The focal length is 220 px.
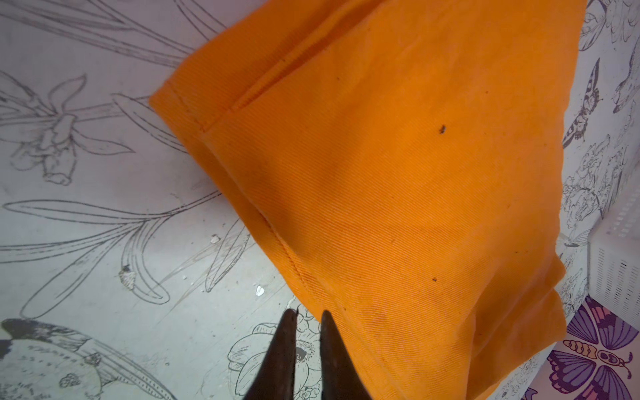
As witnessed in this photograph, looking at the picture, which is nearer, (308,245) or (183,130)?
(183,130)

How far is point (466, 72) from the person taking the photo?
13.3 cm

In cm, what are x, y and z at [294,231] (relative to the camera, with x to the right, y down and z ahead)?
(-0.9, 1.9, 12.6)

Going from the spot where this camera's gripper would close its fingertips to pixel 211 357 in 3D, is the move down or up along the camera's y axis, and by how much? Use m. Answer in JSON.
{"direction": "down", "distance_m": 0.043}

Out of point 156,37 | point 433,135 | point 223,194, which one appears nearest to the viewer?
point 156,37

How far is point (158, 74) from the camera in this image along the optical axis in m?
0.09

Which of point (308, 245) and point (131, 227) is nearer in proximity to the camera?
point (131, 227)

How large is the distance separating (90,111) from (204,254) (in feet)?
0.24

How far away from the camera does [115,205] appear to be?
0.316ft

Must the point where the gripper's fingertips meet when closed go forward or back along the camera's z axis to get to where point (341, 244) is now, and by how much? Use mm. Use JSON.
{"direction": "forward", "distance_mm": 38}

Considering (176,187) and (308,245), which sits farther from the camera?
(308,245)

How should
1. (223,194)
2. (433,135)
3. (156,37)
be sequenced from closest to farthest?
(156,37), (223,194), (433,135)

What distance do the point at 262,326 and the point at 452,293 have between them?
0.492 ft

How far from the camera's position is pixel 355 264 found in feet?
0.46

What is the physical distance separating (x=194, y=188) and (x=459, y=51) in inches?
6.25

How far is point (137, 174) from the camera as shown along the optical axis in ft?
0.32

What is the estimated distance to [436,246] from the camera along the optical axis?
15.9 centimetres

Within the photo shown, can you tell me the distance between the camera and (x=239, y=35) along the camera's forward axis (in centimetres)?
9.6

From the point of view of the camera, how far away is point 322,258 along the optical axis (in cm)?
13.4

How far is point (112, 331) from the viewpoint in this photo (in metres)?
0.11

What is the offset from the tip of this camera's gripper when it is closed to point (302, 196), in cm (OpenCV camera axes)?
(-0.4, -5.0, 2.5)

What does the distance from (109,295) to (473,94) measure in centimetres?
22.5

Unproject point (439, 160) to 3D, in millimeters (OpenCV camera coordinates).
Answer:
(81, -21, 139)

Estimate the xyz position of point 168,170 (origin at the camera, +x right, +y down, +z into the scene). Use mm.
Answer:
(-64, -11, 101)

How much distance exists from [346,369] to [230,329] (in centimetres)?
10.1

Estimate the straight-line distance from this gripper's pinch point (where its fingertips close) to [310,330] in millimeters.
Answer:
84

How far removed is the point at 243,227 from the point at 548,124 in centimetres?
26.7
